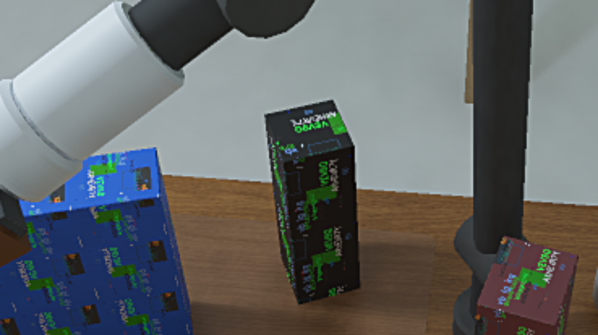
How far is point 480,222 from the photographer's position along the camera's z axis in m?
0.955

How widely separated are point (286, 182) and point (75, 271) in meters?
0.196

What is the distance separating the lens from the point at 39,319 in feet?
3.389

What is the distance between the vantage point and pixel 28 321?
1032mm

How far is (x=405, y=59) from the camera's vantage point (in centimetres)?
277.0

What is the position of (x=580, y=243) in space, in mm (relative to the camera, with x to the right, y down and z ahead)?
(298, 80, 1161)

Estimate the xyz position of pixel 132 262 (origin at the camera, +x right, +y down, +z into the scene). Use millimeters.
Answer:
(-144, 83, 999)

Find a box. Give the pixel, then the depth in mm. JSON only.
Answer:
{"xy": [315, 199], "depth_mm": 1030}

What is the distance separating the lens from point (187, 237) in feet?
3.948

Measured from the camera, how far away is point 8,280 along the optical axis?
992 millimetres

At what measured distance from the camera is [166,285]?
40.42 inches

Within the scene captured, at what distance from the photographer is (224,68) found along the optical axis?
2.781 meters
